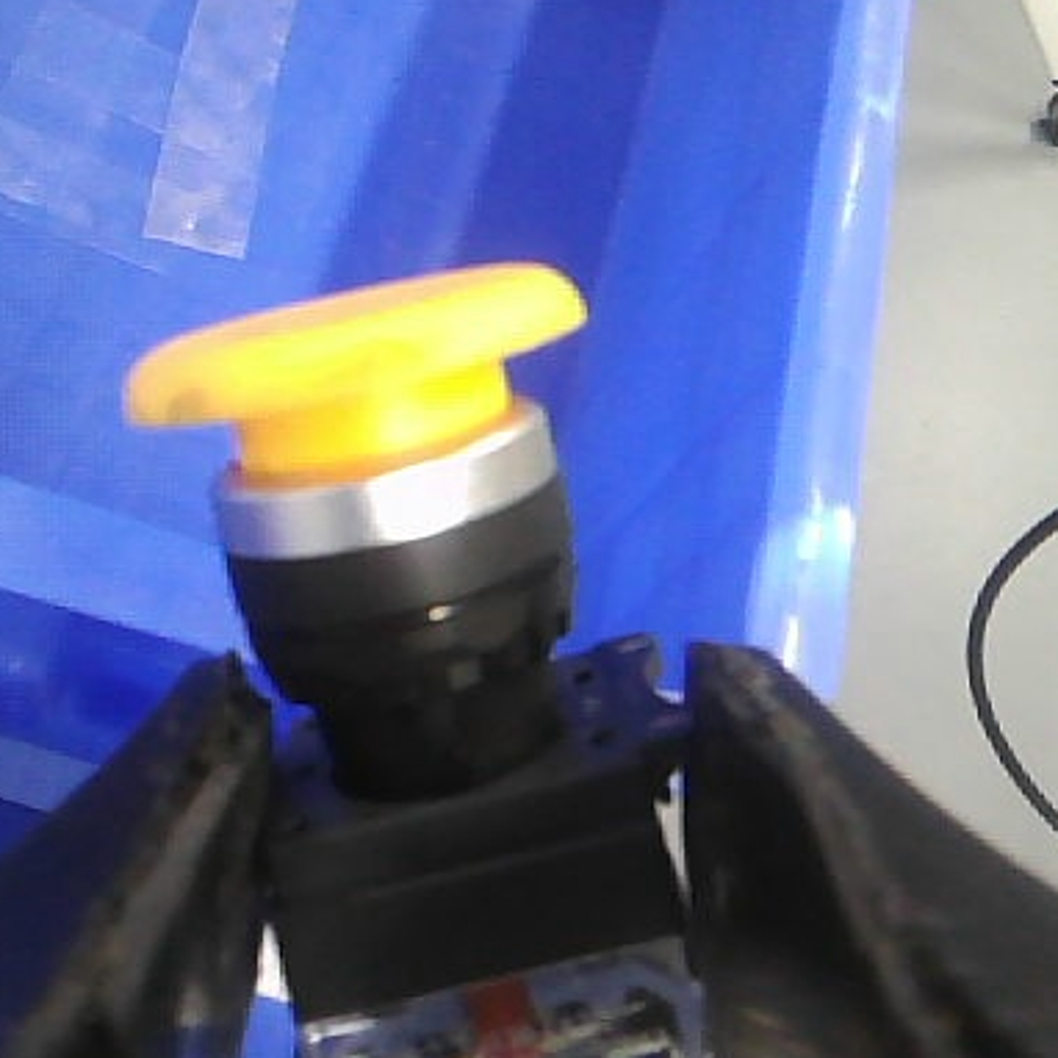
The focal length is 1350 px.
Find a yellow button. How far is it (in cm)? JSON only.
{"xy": [353, 386], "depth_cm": 9.8}
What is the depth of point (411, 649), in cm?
10.1
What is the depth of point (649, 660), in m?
0.12
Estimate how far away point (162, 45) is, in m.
0.43
